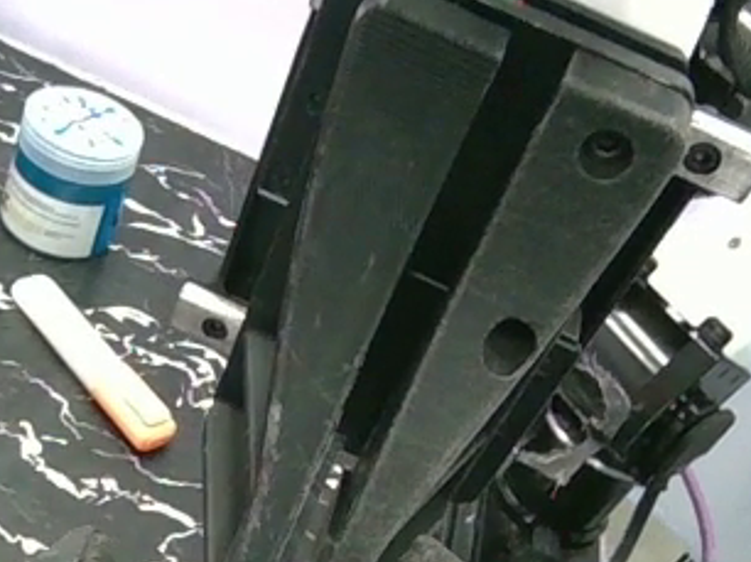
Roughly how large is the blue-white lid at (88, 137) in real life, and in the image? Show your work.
Real span ≈ 6.1 cm
Opposite edges: (23, 121), (140, 150)
Span in pixels = √((140 - 23)² + (150 - 121)²) = 121 px
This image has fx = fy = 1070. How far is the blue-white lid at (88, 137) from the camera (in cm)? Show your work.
Depth = focal length × real span / span in pixels = 1070 × 6.1 / 121 = 53.9 cm
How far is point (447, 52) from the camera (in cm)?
15.5
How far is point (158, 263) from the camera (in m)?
0.618
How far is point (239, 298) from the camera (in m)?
0.226
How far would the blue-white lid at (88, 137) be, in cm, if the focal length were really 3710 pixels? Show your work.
Depth = focal length × real span / span in pixels = 3710 × 6.1 / 121 = 187.0 cm
